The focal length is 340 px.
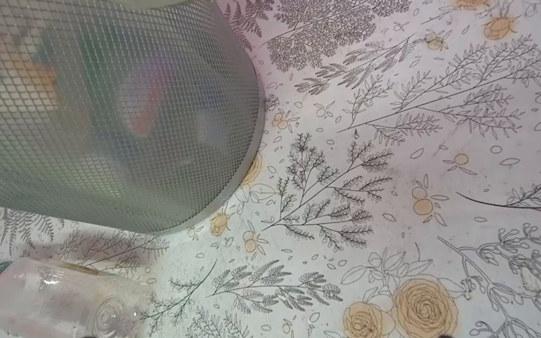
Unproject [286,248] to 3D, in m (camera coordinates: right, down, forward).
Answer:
(0.013, 0.061, 0.281)

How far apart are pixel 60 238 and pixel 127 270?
4.59 inches

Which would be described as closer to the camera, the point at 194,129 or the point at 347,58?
the point at 194,129

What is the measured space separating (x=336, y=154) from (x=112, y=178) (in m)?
0.17

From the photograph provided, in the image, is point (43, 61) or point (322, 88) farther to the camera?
point (322, 88)

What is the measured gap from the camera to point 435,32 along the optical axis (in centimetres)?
29.2

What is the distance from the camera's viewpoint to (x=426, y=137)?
26.6 centimetres

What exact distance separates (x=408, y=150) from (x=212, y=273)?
191mm

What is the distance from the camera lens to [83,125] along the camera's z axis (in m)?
0.18

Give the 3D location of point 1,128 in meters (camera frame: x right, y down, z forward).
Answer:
(-0.122, -0.017, 0.152)

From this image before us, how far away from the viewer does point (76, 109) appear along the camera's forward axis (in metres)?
0.17

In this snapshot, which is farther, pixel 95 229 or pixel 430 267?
pixel 95 229

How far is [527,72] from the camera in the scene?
9.95 inches

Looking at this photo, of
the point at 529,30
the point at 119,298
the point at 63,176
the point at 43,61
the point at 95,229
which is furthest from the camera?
the point at 95,229

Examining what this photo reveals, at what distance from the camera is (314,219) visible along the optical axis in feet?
0.92

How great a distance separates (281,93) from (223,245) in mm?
147

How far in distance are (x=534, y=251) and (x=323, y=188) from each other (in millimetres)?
144

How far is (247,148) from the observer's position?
30.8 cm

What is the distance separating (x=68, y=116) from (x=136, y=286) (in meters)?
0.20

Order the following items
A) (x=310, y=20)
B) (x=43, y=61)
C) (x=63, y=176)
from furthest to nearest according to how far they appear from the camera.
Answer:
1. (x=310, y=20)
2. (x=63, y=176)
3. (x=43, y=61)

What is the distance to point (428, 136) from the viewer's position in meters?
0.27

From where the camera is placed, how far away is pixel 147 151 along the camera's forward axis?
8.77 inches

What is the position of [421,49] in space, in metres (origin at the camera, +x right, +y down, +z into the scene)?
(0.129, -0.095, 0.292)
